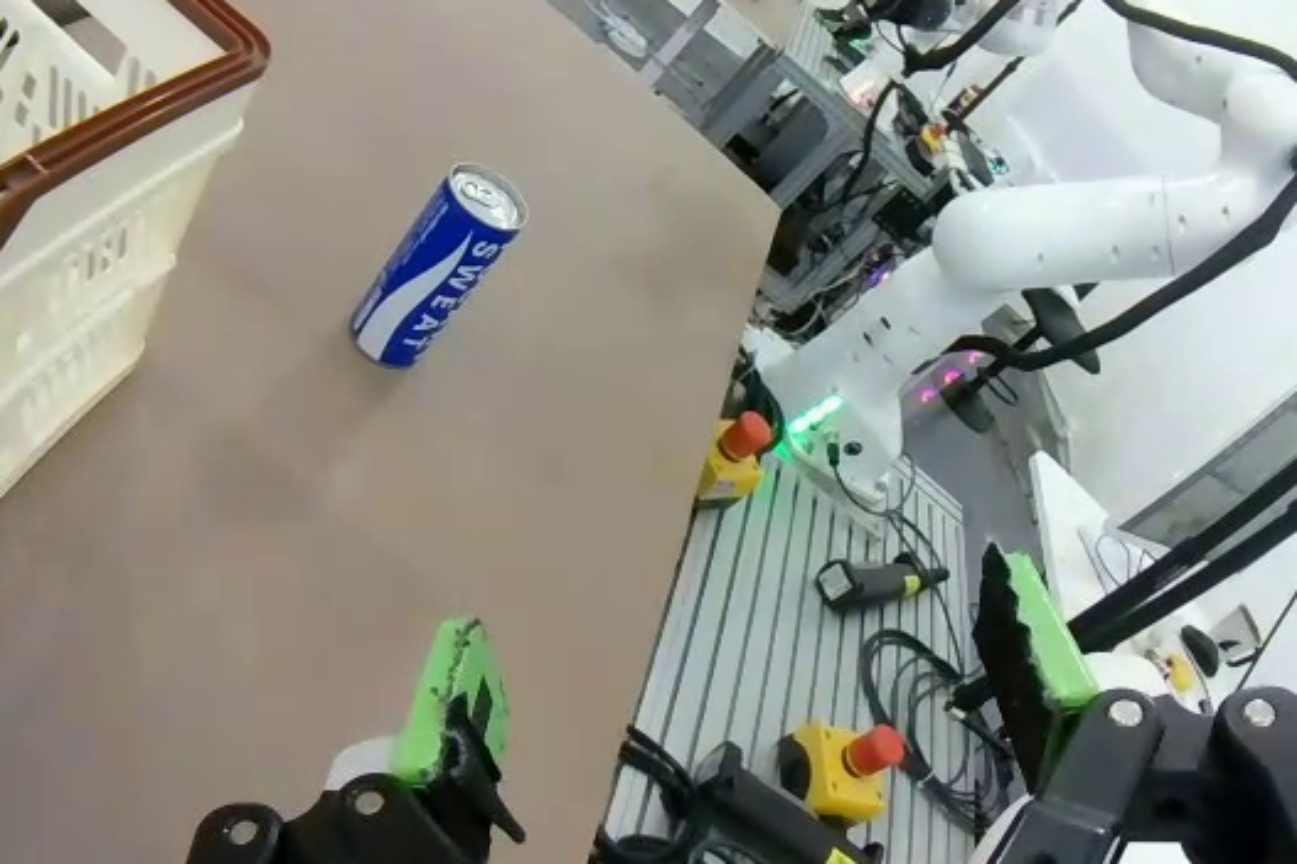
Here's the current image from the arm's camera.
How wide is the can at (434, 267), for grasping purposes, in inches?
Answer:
2.0 in
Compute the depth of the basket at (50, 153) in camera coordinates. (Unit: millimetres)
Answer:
211 mm
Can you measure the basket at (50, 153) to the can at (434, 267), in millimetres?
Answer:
280 mm
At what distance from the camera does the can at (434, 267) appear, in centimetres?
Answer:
48.7 cm
